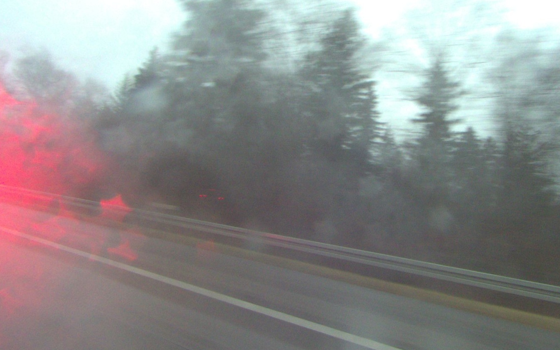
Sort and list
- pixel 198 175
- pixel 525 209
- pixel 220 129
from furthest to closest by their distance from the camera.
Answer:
pixel 198 175
pixel 220 129
pixel 525 209

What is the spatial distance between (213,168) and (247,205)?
255cm

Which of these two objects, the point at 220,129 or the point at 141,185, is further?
the point at 141,185

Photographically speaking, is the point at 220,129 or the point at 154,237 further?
the point at 220,129

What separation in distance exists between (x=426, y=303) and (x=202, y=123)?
1521 centimetres

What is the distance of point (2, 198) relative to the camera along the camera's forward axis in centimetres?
769

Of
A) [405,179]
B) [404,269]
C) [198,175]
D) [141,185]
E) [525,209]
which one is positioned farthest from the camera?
[405,179]

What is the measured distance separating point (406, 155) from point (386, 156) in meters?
9.81

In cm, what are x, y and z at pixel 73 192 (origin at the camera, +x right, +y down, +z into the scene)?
(-1335, 118, 2847)

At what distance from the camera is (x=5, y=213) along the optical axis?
7775 mm

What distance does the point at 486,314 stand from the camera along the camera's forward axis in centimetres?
742

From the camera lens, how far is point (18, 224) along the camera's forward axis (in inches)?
318

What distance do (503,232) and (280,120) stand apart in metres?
16.2

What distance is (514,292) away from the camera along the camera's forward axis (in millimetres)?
7534

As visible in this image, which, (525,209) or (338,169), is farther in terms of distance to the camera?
(338,169)

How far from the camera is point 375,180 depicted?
35109 millimetres

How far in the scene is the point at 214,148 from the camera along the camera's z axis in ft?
65.9

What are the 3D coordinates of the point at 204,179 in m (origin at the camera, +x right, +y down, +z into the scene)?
(-3.61, 0.25, 20.52)

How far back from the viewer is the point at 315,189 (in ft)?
112

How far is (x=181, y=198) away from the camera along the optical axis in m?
21.4

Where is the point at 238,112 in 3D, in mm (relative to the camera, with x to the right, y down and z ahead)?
(-1774, -2637, 18767)

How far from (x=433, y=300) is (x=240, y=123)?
13.1 meters

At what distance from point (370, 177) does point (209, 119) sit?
60.7 feet
